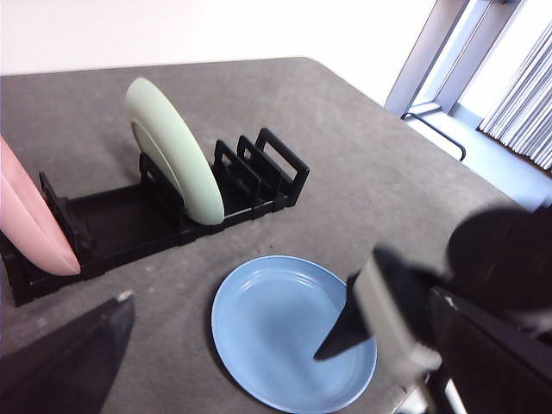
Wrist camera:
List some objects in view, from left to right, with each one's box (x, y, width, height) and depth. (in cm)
pink plate: [0, 136, 80, 139], 31.7 cm
black dish rack: [0, 128, 309, 178], 49.7 cm
light green plate: [125, 78, 99, 147], 40.0 cm
blue plate: [211, 255, 165, 159], 47.8 cm

